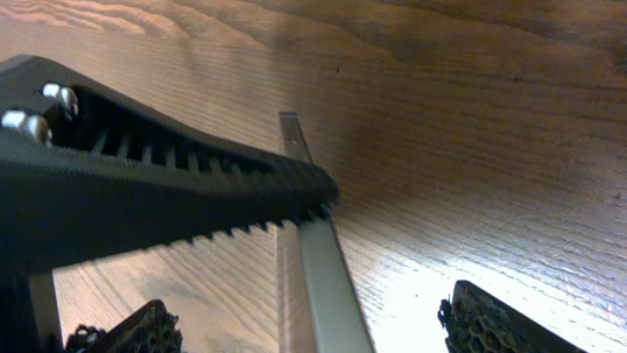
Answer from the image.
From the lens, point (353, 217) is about 19.3 cm away.
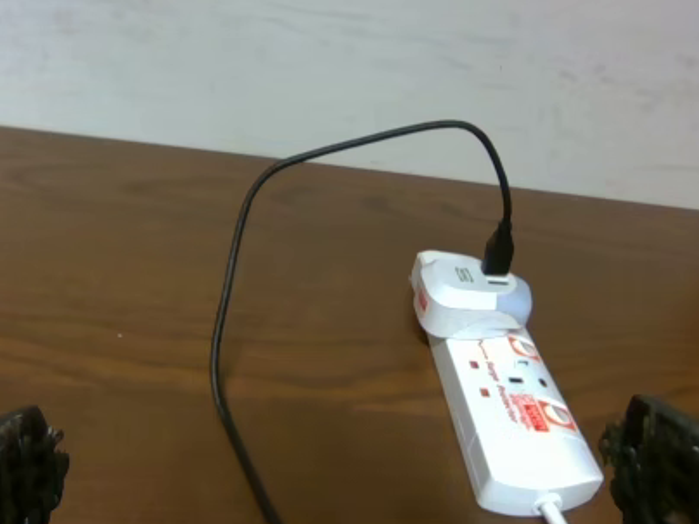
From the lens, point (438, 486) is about 28.7 cm away.
